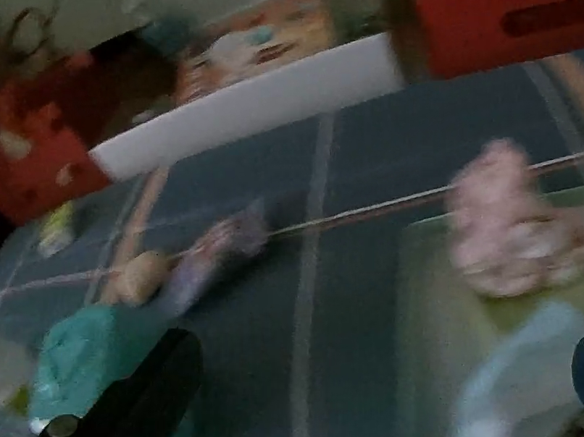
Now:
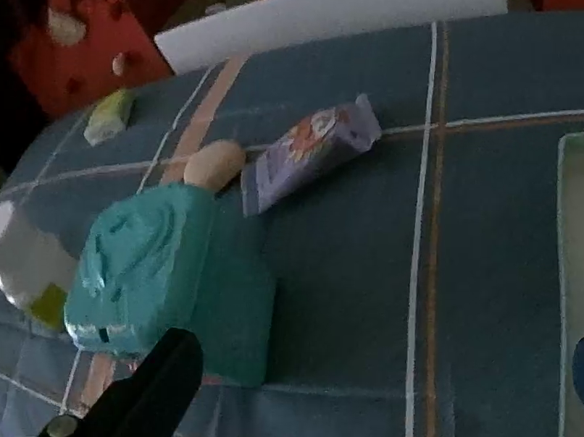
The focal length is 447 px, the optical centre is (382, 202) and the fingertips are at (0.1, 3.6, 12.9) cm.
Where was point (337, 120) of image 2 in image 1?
[234, 228]
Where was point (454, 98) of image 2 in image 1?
[337, 189]
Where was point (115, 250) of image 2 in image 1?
[61, 361]
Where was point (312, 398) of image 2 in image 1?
out of view
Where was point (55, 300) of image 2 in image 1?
[25, 400]
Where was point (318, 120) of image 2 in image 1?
[220, 228]
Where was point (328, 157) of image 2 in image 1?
[228, 262]
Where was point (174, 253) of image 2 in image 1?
[102, 363]
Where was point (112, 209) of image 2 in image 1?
[57, 327]
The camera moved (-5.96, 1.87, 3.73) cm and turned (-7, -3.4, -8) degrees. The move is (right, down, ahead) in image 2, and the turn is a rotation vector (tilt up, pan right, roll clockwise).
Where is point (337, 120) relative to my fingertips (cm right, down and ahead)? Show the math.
In image 1: (234, 228)
Lens distortion: too large to triangulate
Depth ≈ 27.1 cm
Right of the camera = (x - centre x) · depth / focal length = (337 - 382) · 27.1 / 447 = -2.7 cm
Down from the camera = (y - centre y) · depth / focal length = (120 - 202) · 27.1 / 447 = -5.0 cm
From the fingertips = (right, down, depth) - fingertips = (-2.7, -5.0, 27.1) - (0.1, 3.6, 12.9) = (-2.8, -8.6, 14.2) cm
Would the fingertips close on that exact spot? no
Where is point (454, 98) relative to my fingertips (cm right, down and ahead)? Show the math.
In image 1: (337, 189)
Lens distortion: small
With the camera's turn undone = (337, 189) rotated by (7, 3.4, 8) degrees = (369, 130)
Disparity in x = 369 - 454 = -85 px
Pixels from centre = 369 - 382 = -13 px
Depth = (focal length · move right - pixels from centre · move ahead) / disparity = (447 · (-5.96) - (-13) · 3.73) / (-85) = (-2664.12 - (-48.49)) / (-85) = -2615.63 / (-85) = 30.8 cm
Right of the camera ≈ 5.1 cm
Down from the camera ≈ -7.4 cm
From the fingertips = (right, down, depth) - fingertips = (5.1, -7.4, 30.8) - (0.1, 3.6, 12.9) = (5.0, -11.0, 17.9) cm
Would the fingertips close on that exact spot? no
